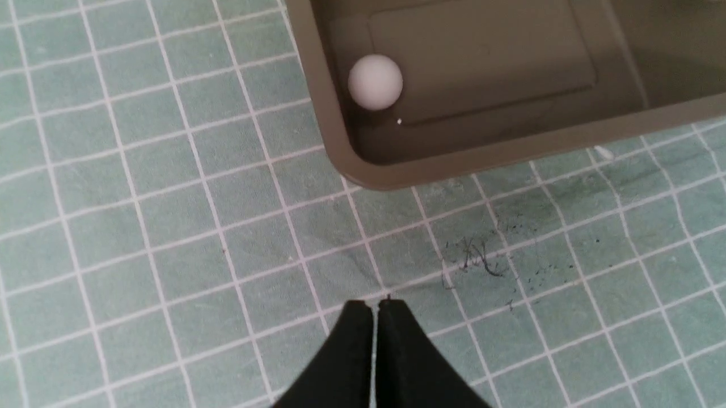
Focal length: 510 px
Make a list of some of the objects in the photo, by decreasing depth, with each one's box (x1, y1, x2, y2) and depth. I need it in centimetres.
brown plastic tray: [288, 0, 726, 189], 40.7 cm
white ball: [348, 54, 403, 110], 35.5 cm

